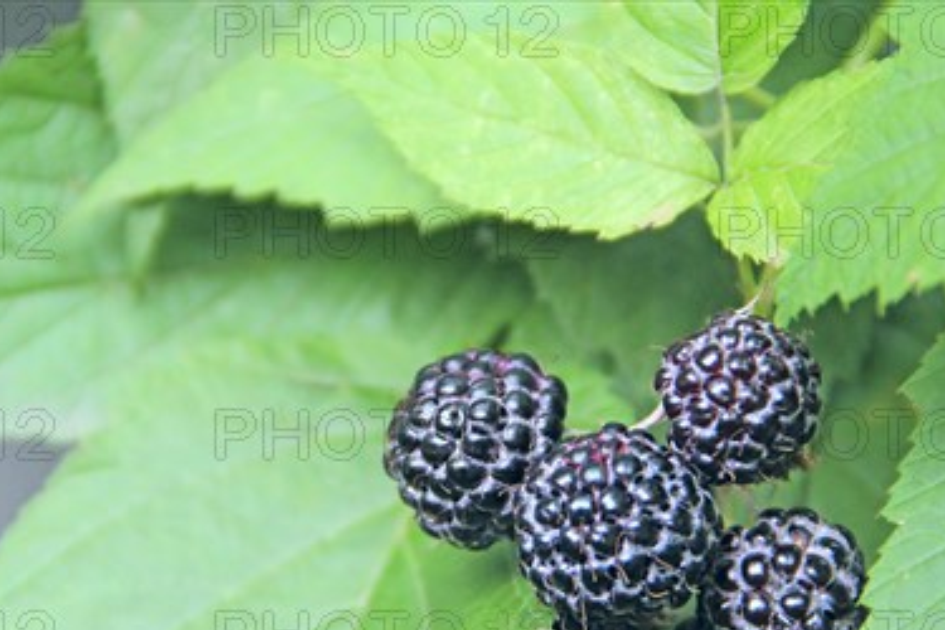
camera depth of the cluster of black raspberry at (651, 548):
186 mm
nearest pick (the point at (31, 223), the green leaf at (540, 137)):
The green leaf at (540, 137)
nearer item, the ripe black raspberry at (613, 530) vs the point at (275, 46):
The ripe black raspberry at (613, 530)
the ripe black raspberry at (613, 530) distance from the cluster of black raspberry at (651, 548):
4 mm
